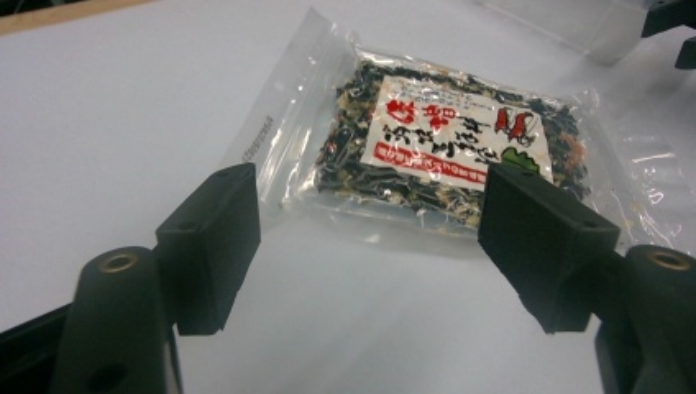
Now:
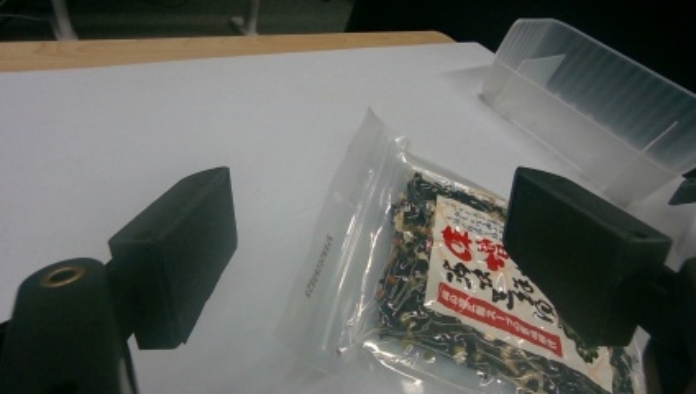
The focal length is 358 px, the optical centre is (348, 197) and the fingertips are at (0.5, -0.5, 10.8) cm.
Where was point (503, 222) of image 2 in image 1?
[454, 90]
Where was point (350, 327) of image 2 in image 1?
[290, 185]
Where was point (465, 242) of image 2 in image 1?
[410, 109]
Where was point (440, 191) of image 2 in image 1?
[389, 72]
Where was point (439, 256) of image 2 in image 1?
[379, 123]
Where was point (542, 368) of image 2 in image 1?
[476, 199]
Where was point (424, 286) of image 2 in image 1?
[363, 148]
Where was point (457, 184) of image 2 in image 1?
[408, 64]
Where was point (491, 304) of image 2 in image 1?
[429, 154]
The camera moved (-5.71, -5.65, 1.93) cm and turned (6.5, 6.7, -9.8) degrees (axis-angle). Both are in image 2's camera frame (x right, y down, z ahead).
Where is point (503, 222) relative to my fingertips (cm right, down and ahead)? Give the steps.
Match in image 1: (454, 90)
Lens distortion: small
Corrected for the turn = (454, 90) rotated by (-6.5, -6.7, 9.8) degrees = (420, 150)
Disparity in x = 420 - 503 = -83 px
Pixels from centre = 420 - 348 = 72 px
Depth = (focal length * move right - pixels from centre * move ahead) / disparity = (358 * (-5.71) - 72 * 1.93) / (-83) = (-2044.18 - 138.96) / (-83) = -2183.14 / (-83) = 26.3 cm
Right of the camera = (x - centre x) * depth / focal length = (503 - 348) * 26.3 / 358 = 11.4 cm
Down from the camera = (y - centre y) * depth / focal length = (222 - 197) * 26.3 / 358 = 1.8 cm
From the fingertips = (right, down, depth) - fingertips = (11.4, 1.8, 26.3) - (0.5, -0.5, 10.8) = (10.9, 2.3, 15.5) cm
Would the fingertips close on that exact spot? no
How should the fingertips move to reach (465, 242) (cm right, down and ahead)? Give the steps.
Match in image 1: (410, 109)
Lens distortion: small
Corrected for the turn = (410, 109) rotated by (-6.5, -6.7, 9.8) degrees = (377, 160)
Disparity in x = 377 - 465 = -88 px
Pixels from centre = 377 - 348 = 29 px
Depth = (focal length * move right - pixels from centre * move ahead) / disparity = (358 * (-5.71) - 29 * 1.93) / (-88) = (-2044.18 - 55.97) / (-88) = -2100.15 / (-88) = 23.9 cm
Right of the camera = (x - centre x) * depth / focal length = (465 - 348) * 23.9 / 358 = 7.8 cm
Down from the camera = (y - centre y) * depth / focal length = (242 - 197) * 23.9 / 358 = 3.0 cm
From the fingertips = (right, down, depth) - fingertips = (7.8, 3.0, 23.9) - (0.5, -0.5, 10.8) = (7.3, 3.5, 13.1) cm
Would the fingertips close on that exact spot? no
